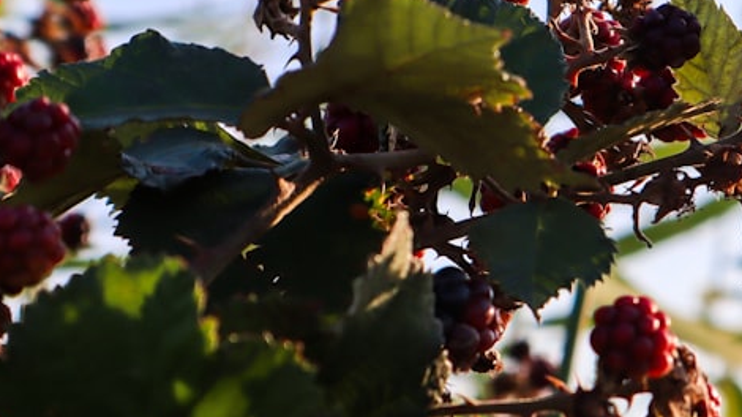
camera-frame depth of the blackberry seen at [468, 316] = 35.1 cm
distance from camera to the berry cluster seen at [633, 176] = 36.1 cm
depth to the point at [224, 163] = 35.8 cm
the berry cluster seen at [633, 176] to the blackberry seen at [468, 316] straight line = 3.5 cm
